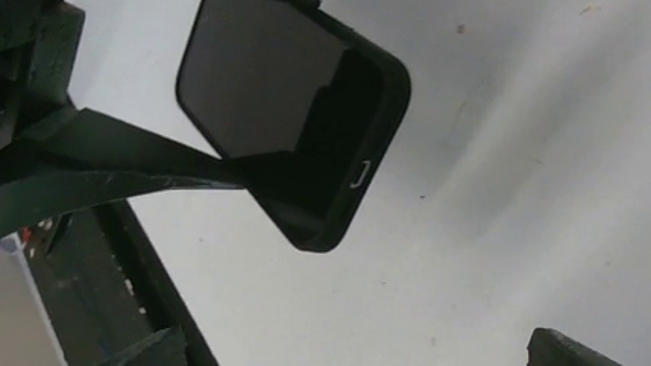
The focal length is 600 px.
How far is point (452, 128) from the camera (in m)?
0.277
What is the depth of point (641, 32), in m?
0.225
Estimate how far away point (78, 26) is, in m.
0.224
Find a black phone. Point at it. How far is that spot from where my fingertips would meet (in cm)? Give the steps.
Where the fingertips would meet: pixel (357, 340), depth ≈ 14.9 cm
Black phone: pixel (299, 100), depth ≈ 22.9 cm
Ahead = object depth - fingertip depth = 22.9 - 14.9 = 8.0 cm
Right of the fingertips ≈ -2.3 cm
Down from the fingertips ≈ -8.3 cm
Total distance = √(ahead² + right² + down²) = √(8.0² + (-2.3)² + (-8.3)²) = 11.8 cm
